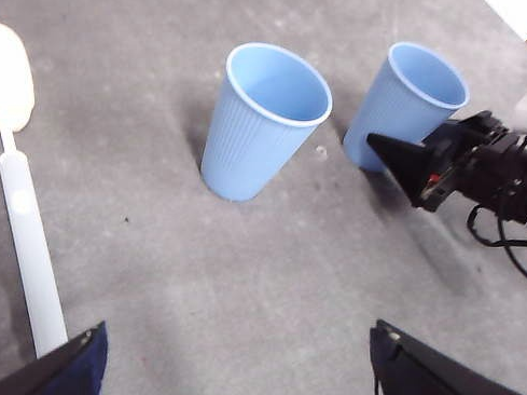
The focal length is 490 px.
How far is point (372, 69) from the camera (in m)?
0.626
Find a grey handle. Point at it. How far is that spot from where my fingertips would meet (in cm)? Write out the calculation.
Where the fingertips would meet: at (239, 339), depth ~ 13.3 cm
Grey handle: at (32, 256), depth ~ 30.5 cm
Ahead = object depth - fingertip depth = 30.5 - 13.3 = 17.2 cm
Right of the fingertips ~ -12.8 cm
Down from the fingertips ~ -1.7 cm
Total distance = sqrt(ahead**2 + right**2 + down**2) = sqrt(17.2**2 + (-12.8)**2 + (-1.7)**2) = 21.5 cm
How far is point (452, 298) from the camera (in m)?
0.449
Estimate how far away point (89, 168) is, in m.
0.380
